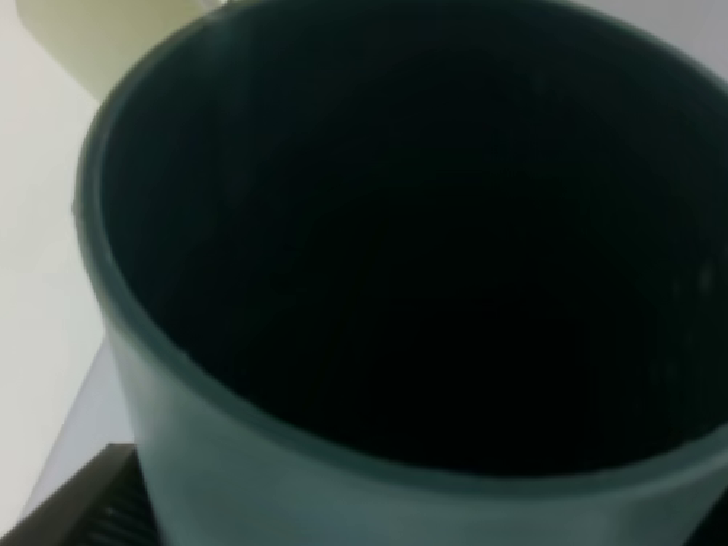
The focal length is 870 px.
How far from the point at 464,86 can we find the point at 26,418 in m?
0.31

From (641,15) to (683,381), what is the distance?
21.8 centimetres

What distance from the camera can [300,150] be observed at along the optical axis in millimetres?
121

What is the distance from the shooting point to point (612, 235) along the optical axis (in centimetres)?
11.9

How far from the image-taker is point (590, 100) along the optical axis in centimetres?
11.2

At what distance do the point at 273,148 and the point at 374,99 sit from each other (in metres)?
0.01

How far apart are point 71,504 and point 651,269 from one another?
77mm

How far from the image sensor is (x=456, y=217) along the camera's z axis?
0.438ft

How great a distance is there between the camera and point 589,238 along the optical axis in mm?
123

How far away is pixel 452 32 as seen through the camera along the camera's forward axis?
0.369 feet

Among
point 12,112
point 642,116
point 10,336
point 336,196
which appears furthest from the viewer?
point 10,336

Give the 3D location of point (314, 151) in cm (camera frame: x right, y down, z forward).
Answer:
(-0.7, -1.7, 12.2)

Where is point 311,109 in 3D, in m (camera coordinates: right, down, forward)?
(-0.007, -0.022, 0.117)

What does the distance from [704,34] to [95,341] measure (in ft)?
0.88

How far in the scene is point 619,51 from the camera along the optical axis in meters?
0.11

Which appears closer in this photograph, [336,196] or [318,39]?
[318,39]

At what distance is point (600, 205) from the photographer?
119 millimetres

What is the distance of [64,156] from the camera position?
296mm

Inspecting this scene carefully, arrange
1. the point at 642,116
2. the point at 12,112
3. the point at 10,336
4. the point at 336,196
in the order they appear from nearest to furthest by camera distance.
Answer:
the point at 642,116 → the point at 336,196 → the point at 12,112 → the point at 10,336

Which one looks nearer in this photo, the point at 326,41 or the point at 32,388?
the point at 326,41

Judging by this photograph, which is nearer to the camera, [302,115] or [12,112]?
[302,115]

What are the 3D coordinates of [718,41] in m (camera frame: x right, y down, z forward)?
(0.115, -0.075, 0.287)
